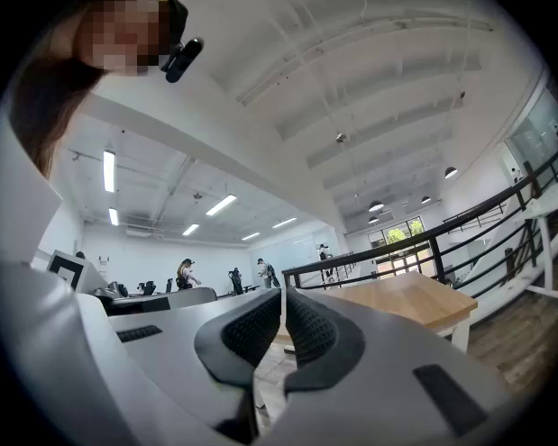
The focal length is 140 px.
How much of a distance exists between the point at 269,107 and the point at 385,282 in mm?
3090

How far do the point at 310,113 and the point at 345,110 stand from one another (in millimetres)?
834

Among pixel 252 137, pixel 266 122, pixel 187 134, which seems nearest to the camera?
pixel 187 134

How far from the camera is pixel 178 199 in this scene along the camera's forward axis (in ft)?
12.509

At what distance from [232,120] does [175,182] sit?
2625 mm

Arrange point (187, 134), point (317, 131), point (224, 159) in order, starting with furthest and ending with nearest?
point (317, 131)
point (224, 159)
point (187, 134)

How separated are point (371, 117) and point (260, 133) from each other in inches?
112.15

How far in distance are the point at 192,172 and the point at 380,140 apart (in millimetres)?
5187

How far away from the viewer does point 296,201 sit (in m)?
2.565

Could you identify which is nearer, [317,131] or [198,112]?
[198,112]

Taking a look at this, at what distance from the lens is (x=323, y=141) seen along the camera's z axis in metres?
3.131

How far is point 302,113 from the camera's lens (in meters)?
2.331

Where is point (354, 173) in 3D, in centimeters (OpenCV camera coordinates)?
(265.0, -173.6, 423.6)

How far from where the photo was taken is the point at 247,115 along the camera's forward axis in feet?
5.939

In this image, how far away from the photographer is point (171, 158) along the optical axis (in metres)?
2.373

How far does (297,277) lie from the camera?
59.96 inches

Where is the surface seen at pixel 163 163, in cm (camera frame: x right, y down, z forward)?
(-263.5, -134.1, 242.0)

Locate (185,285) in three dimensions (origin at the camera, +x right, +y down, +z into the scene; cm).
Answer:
(-251.9, 167.7, 308.4)

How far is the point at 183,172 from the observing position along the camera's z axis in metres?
2.800

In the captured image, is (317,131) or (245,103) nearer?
(245,103)

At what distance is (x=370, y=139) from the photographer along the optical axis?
2.865m

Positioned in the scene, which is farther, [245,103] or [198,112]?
[245,103]

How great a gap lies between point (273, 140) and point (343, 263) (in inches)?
93.16
